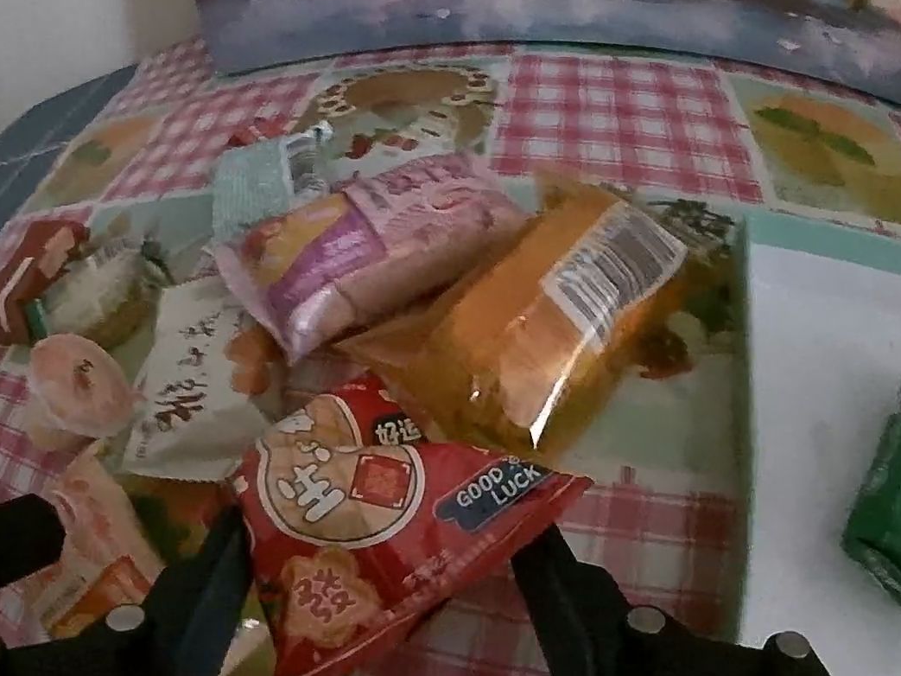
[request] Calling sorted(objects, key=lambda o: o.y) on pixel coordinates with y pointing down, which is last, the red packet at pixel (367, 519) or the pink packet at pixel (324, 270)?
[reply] The red packet
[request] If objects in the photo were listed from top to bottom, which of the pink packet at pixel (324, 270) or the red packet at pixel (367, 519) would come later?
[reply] The red packet
